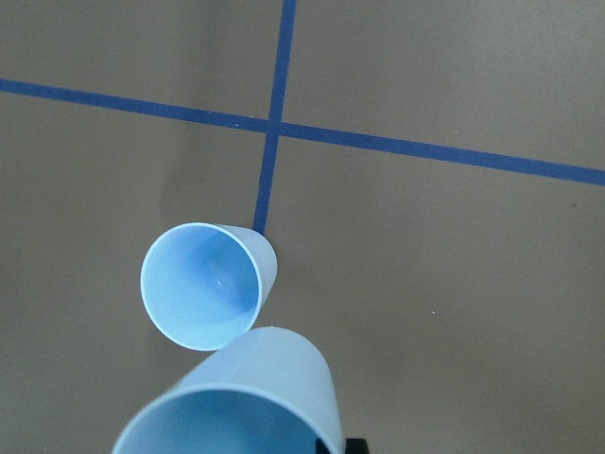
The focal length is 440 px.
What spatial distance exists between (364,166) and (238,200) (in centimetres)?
10.0

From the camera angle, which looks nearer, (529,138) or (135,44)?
(529,138)

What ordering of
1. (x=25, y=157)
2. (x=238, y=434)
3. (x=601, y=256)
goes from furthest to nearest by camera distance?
(x=25, y=157) > (x=601, y=256) > (x=238, y=434)

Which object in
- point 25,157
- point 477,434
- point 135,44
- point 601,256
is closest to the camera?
point 601,256

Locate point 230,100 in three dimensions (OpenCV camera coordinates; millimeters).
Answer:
(-56, -96, 334)

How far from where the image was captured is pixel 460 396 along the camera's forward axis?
1.058ft

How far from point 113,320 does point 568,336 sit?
0.352m

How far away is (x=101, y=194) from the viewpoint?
36.0 cm

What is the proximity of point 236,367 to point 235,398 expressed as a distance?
59mm

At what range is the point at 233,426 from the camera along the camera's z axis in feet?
0.646

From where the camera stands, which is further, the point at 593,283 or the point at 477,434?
the point at 477,434

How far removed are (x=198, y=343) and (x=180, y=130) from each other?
6.65 inches

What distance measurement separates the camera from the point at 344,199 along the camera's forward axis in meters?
0.326

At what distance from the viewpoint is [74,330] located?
1.230ft

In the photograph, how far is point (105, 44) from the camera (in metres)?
0.348

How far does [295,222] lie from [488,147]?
14.8 centimetres

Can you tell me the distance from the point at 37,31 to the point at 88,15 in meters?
0.049

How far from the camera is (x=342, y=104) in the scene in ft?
1.050

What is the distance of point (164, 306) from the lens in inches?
11.04

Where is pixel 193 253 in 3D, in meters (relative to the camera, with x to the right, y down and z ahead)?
(-0.079, 0.020, 0.313)

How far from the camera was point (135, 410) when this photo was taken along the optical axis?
0.372 metres

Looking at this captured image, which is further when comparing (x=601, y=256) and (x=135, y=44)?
(x=135, y=44)

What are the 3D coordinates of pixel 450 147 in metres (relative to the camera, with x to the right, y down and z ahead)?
(0.105, -0.056, 0.310)
